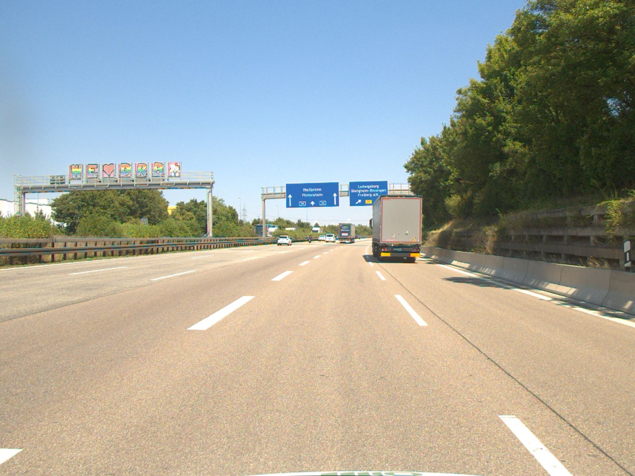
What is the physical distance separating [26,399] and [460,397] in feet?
13.5

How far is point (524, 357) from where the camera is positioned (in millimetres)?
8343

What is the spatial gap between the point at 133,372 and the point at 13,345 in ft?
8.58

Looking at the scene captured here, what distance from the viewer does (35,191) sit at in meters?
73.8

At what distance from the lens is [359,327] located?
1112 centimetres

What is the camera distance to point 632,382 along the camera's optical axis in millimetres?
6961

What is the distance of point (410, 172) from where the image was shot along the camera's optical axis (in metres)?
69.1

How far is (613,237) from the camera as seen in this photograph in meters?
18.2

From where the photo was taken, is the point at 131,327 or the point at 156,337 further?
the point at 131,327

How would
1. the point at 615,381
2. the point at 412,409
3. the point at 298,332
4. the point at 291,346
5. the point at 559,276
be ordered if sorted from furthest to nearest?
1. the point at 559,276
2. the point at 298,332
3. the point at 291,346
4. the point at 615,381
5. the point at 412,409

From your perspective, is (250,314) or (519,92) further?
(519,92)

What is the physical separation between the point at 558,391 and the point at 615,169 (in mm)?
17263

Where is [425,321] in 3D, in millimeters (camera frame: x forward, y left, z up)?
(12018, -2041, -1498)

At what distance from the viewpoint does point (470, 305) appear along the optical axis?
48.9ft

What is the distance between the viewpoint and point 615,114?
2177 cm

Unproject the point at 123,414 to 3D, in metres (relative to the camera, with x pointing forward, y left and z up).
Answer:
(5.57, 1.67, -1.45)

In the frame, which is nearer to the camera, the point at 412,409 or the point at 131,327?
the point at 412,409

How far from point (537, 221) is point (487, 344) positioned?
17.1 metres

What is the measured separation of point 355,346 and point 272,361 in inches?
60.0

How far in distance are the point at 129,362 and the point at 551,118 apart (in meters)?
23.7

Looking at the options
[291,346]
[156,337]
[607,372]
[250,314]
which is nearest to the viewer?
[607,372]

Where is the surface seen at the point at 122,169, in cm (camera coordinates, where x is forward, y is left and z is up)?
(7420, 2239, 752)

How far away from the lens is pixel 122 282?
20.5 meters
